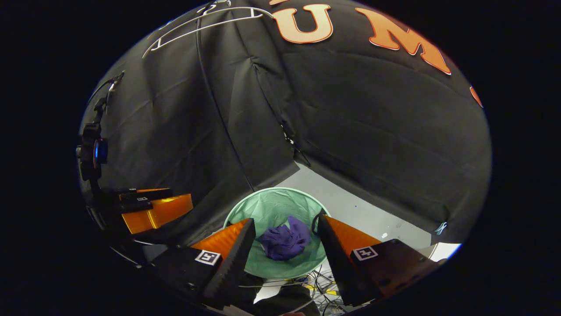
From this vantage point, how far off is the point at (329, 113) in millimetres? A rough figure will do. Format: JSON Answer: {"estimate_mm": 716}
Which is closer to where the photo was taken from, the point at (351, 116) or the point at (366, 208)? Format: JSON Answer: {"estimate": "point at (351, 116)"}
Less than 400 mm from the camera: is that where the point at (169, 133) is? Format: JSON Answer: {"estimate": false}
